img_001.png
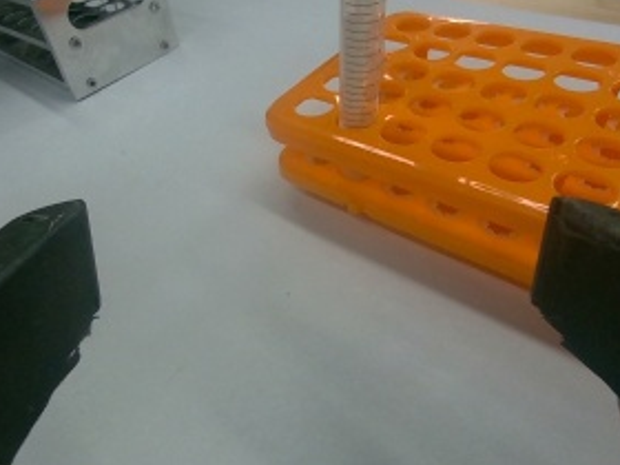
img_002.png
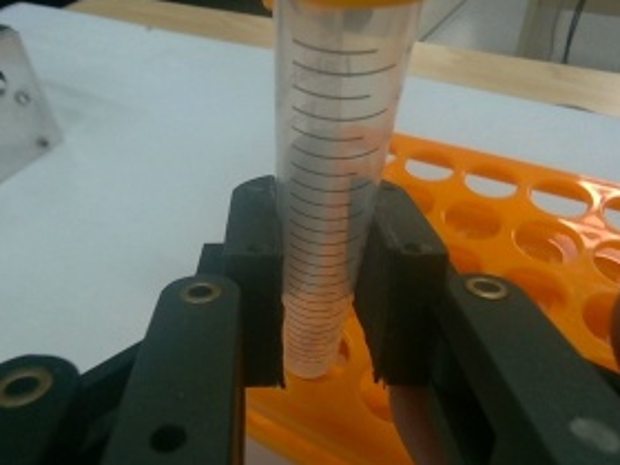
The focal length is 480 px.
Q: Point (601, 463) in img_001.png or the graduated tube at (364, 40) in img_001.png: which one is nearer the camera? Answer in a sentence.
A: The closer one is point (601, 463) in img_001.png.
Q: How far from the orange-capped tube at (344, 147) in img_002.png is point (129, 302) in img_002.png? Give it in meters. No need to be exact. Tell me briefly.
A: 0.17 meters or so.
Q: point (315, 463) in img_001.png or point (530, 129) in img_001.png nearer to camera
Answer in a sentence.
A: Point (315, 463) in img_001.png is the nearer one.
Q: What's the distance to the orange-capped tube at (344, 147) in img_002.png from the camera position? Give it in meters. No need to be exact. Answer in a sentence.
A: I'd say 0.06 meters.
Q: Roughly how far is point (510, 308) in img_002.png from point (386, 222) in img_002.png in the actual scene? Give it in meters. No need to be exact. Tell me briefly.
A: roughly 0.02 meters
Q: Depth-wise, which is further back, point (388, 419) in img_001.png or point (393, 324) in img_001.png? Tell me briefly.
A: Probably point (393, 324) in img_001.png.
